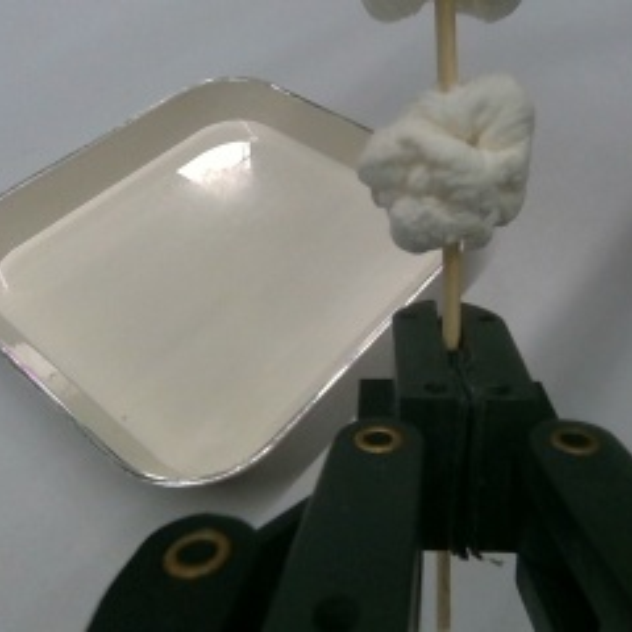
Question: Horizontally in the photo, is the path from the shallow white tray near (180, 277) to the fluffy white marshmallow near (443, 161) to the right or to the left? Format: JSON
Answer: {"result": "right"}

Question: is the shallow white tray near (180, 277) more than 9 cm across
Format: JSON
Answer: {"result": true}

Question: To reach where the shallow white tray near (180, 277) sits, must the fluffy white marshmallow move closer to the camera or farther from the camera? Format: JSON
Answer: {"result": "farther"}

